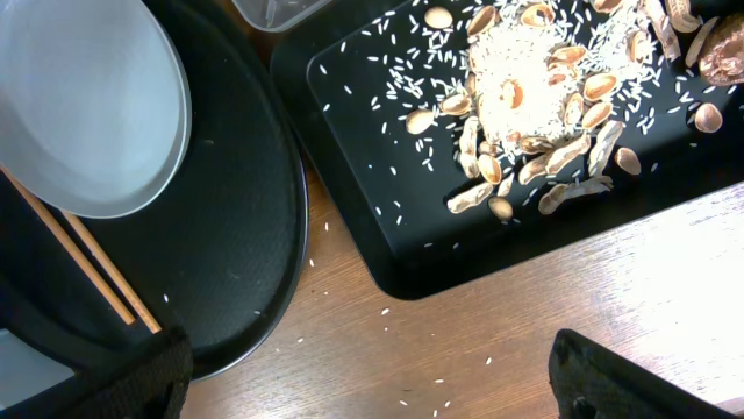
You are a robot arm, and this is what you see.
the pale grey round plate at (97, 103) ahead of fingertips along the tool axis:
23.1 centimetres
side shift to align with the pale grey round plate:
21.7 centimetres left
